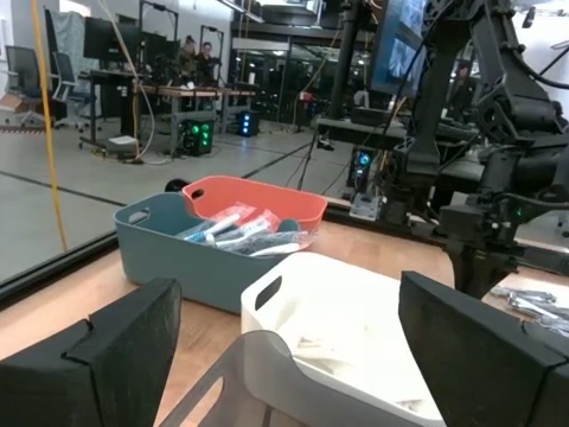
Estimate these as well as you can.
Question: Is the teal bin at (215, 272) sitting left or right of the fingertips?
Answer: Left

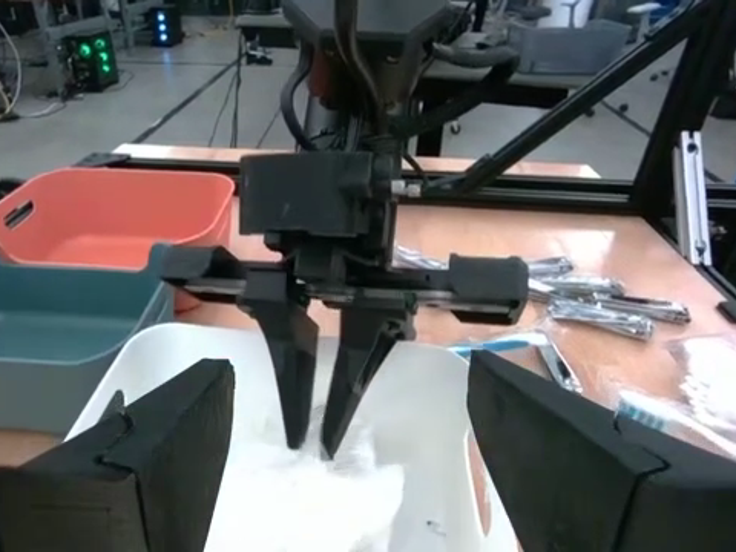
Question: Is the toothbrush at (655, 408) sitting left or right of the fingertips?
Answer: Right

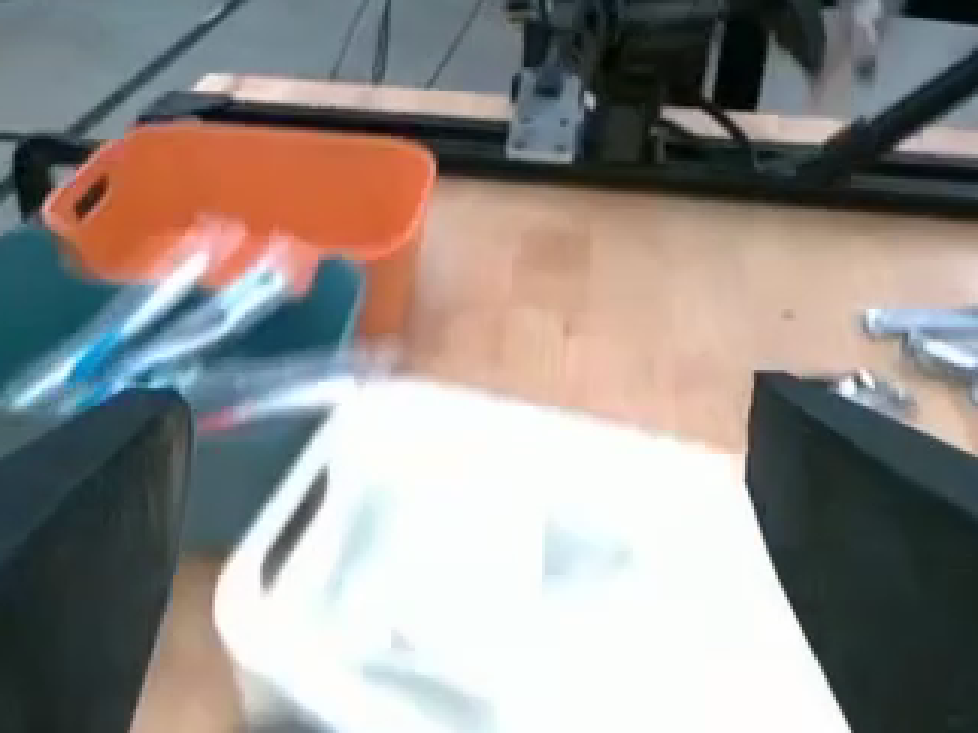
Question: Is the teal bin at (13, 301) sitting left or right of the fingertips?
Answer: Left

